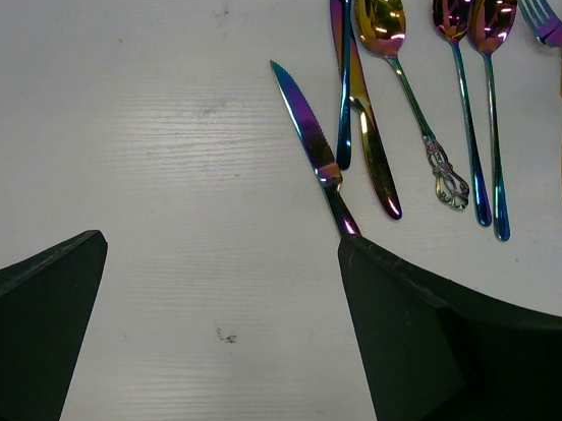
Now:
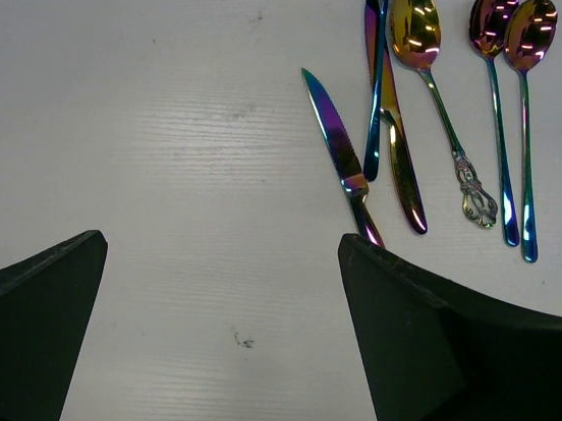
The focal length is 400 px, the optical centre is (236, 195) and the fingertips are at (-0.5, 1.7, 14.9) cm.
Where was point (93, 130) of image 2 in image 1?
[62, 134]
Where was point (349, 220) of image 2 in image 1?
[325, 210]
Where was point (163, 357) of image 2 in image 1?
[147, 358]
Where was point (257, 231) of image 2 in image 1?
[234, 226]
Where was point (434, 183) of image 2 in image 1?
[406, 168]
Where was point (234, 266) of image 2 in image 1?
[213, 263]
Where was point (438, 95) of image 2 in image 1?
[406, 81]
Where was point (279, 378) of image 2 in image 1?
[264, 372]
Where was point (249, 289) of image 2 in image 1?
[230, 284]
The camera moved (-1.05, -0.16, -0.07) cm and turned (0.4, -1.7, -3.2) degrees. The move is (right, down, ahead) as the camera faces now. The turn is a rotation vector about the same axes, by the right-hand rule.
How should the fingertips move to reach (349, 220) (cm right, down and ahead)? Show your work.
Match in image 1: (325, 210)
Lens distortion: small, but the point shifts too little to triangulate reliably
Estimated depth ≈ 31.8 cm
Right of the camera ≈ 9.1 cm
Down from the camera ≈ 2.1 cm
From the fingertips = (right, down, depth) - fingertips = (9.1, 2.1, 31.8) - (-0.5, 1.7, 14.9) = (9.6, 0.4, 16.9) cm
Between the fingers? no
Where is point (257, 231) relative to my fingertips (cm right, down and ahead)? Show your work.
Match in image 1: (234, 226)
Lens distortion: small
Corrected for the turn = (234, 226) rotated by (-0.4, 1.7, 3.2) degrees = (244, 229)
Shift in x = 244 - 257 = -13 px
Pixels from centre = 244 - 236 = 8 px
Depth = (focal length × move right - pixels from centre × move ahead) / shift = (400 × (-1.05) - 8 × (-0.07)) / (-13) = (-420 - (-0.56)) / (-13) = -419.44 / (-13) = 32.3 cm
Right of the camera = (x - centre x) × depth / focal length = (257 - 236) × 32.3 / 400 = 1.7 cm
Down from the camera = (y - centre y) × depth / focal length = (231 - 195) × 32.3 / 400 = 2.9 cm
From the fingertips = (right, down, depth) - fingertips = (1.7, 2.9, 32.3) - (-0.5, 1.7, 14.9) = (2.2, 1.2, 17.4) cm
Between the fingers? no
